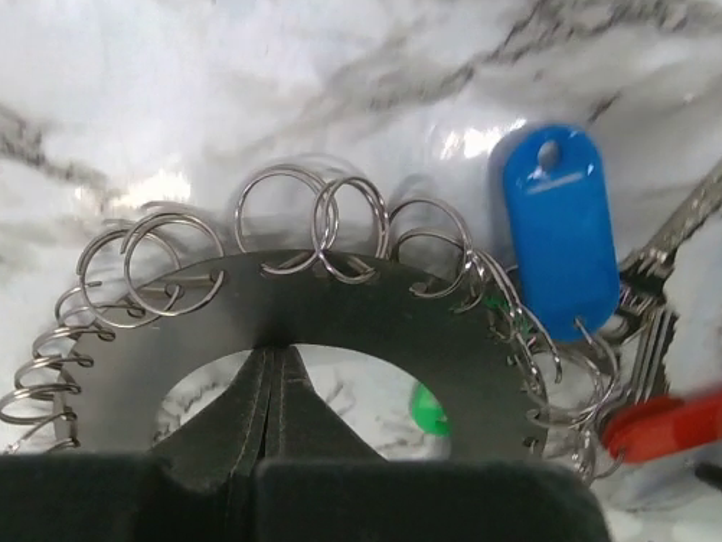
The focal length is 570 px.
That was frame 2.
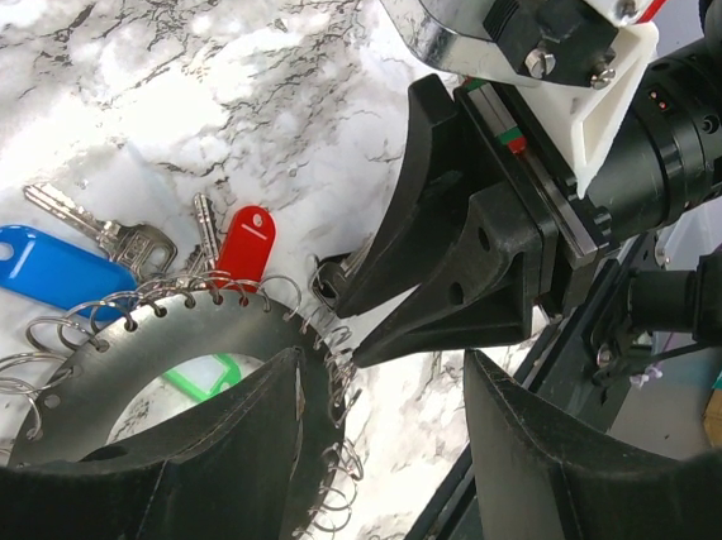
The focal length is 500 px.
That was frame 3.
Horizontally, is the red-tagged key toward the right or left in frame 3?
Left
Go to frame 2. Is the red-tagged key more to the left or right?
Right
